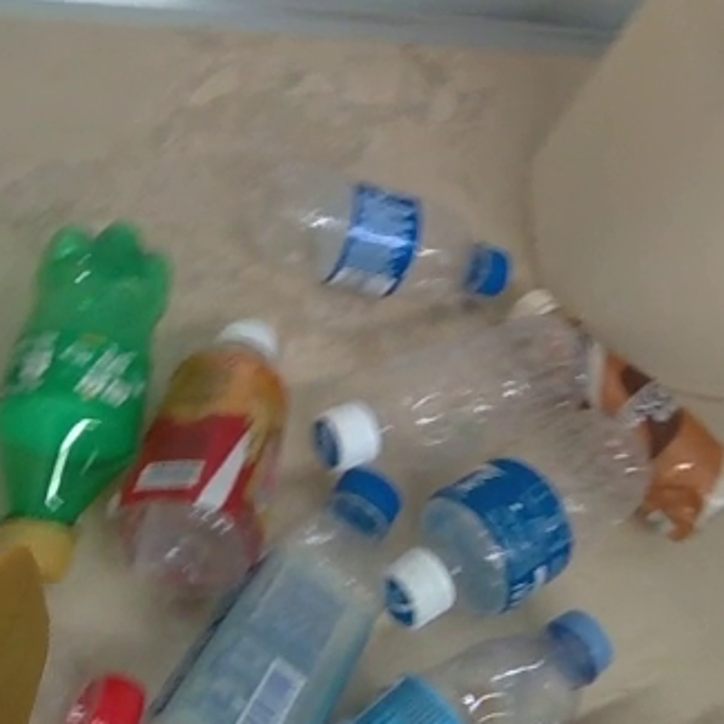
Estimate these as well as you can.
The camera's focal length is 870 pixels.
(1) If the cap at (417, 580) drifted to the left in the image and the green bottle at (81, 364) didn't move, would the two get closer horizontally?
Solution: Yes
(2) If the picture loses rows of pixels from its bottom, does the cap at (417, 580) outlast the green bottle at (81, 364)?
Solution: No
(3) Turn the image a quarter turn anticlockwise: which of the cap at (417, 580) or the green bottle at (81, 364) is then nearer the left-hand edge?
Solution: The green bottle
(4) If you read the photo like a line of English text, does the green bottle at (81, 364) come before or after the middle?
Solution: Before
